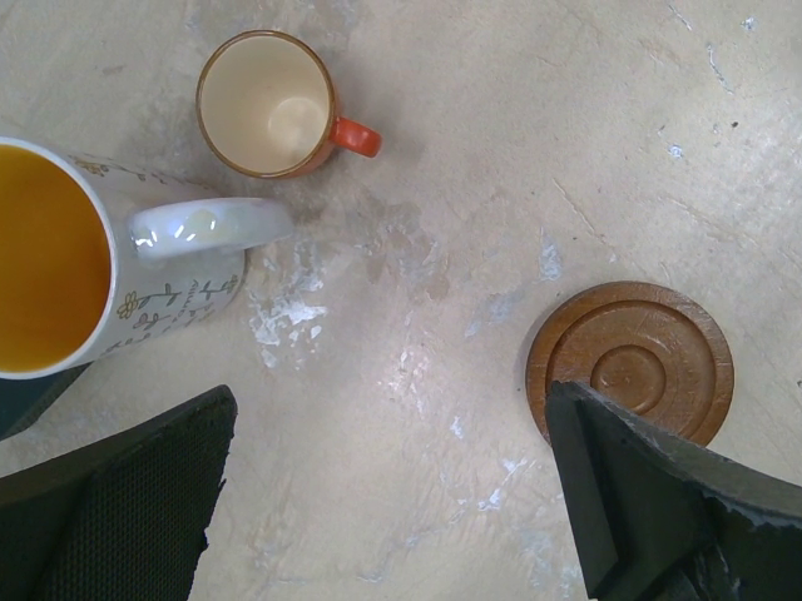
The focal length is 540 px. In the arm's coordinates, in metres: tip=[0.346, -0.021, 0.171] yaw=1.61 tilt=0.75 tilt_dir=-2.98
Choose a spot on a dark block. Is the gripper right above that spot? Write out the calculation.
Dark block: at (0, 406)
Where the gripper would land: (443, 324)
Offset right in the picture ~ -0.249 m
Offset up in the picture ~ -0.047 m
Picture right, in the arm's axes = (cos(yaw), sin(yaw)) = (cos(1.61), sin(1.61)) = (-0.039, 0.999)
Picture up, in the arm's axes = (-sin(yaw), cos(yaw)) = (-0.999, -0.039)
Move = offset right * picture right + offset up * picture up = -0.249 * (-0.039, 0.999) + (-0.047) * (-0.999, -0.039) = (0.057, -0.247) m
Goal = tip + move = (0.346, -0.021) + (0.057, -0.247) = (0.403, -0.268) m
Distance to move = sqrt(0.057**2 + (-0.247)**2) = 0.253 m
Lined up (within 0.02 m)? 0.253 >= 0.02, so no
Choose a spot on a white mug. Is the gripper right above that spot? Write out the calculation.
White mug: at (67, 253)
Where the gripper would land: (443, 324)
Offset right in the picture ~ -0.186 m
Offset up in the picture ~ 0.039 m
Picture right, in the arm's axes = (cos(yaw), sin(yaw)) = (cos(1.61), sin(1.61)) = (-0.039, 0.999)
Picture up, in the arm's axes = (-sin(yaw), cos(yaw)) = (-0.999, -0.039)
Move = offset right * picture right + offset up * picture up = -0.186 * (-0.039, 0.999) + 0.039 * (-0.999, -0.039) = (-0.032, -0.187) m
Goal = tip + move = (0.346, -0.021) + (-0.032, -0.187) = (0.314, -0.208) m
Distance to move = sqrt((-0.032)**2 + (-0.187)**2) = 0.190 m
Lined up (within 0.02 m)? 0.190 >= 0.02, so no
